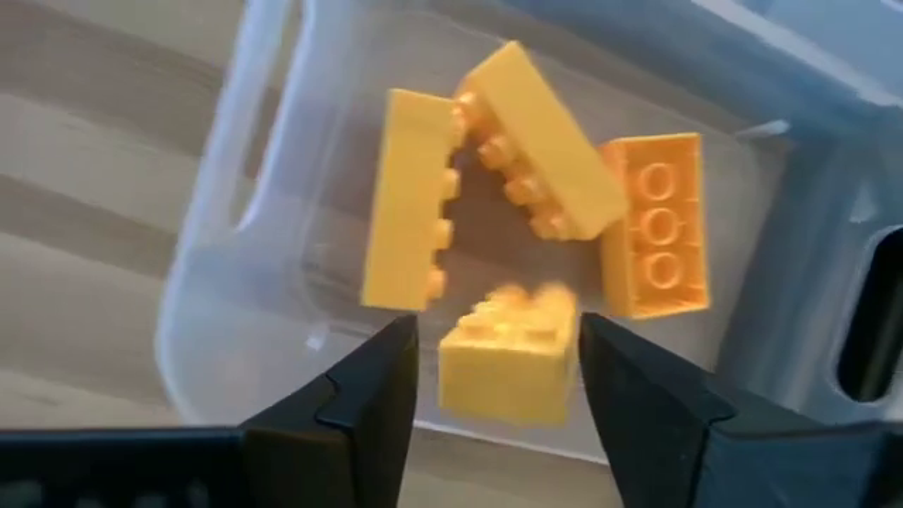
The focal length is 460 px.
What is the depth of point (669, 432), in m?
0.07
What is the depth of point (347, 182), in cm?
16.8
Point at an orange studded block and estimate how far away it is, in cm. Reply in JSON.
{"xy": [418, 184], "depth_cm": 13.6}
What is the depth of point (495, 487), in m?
0.19
